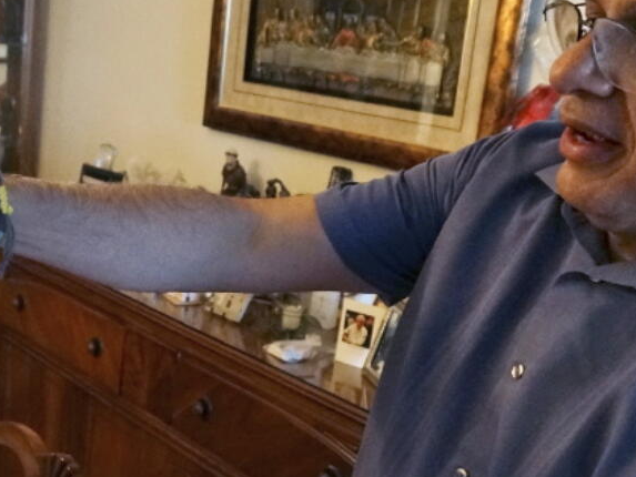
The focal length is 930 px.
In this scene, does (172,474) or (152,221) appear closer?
(152,221)

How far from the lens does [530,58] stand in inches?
78.5

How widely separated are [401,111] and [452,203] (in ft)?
3.37

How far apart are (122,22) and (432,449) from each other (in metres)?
2.28

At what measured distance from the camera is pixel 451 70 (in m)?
2.09

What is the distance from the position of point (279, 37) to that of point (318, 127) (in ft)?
0.93

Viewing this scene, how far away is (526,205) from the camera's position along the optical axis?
108cm

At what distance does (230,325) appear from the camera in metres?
2.07

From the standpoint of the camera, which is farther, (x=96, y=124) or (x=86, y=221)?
(x=96, y=124)

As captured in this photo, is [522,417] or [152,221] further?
[152,221]

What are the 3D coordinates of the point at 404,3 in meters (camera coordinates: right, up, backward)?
(0.19, 0.53, -2.16)

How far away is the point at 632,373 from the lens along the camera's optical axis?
844 millimetres

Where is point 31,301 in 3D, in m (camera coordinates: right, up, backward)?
(-0.79, -0.17, -2.49)

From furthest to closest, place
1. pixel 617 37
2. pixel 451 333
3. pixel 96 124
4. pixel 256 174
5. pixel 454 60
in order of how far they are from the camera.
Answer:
pixel 96 124
pixel 256 174
pixel 454 60
pixel 451 333
pixel 617 37

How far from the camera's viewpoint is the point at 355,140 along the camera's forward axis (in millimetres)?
2249

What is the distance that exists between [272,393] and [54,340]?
0.84 meters

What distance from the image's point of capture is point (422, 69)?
2.14 m

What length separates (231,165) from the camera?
8.04 ft

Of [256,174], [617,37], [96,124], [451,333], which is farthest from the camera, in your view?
[96,124]

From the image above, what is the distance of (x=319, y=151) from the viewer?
7.69 ft

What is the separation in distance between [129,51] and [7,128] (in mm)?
581

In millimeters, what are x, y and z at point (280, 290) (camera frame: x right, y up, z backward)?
(-50, -68, -1221)

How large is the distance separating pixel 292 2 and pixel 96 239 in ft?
4.78
